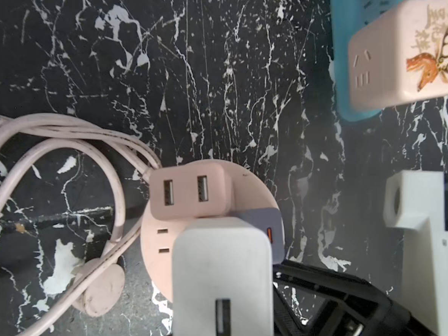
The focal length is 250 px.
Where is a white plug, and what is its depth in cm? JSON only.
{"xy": [223, 317], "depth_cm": 8.2}
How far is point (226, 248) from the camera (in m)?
0.08
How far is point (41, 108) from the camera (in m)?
0.17
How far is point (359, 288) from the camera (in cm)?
13.0
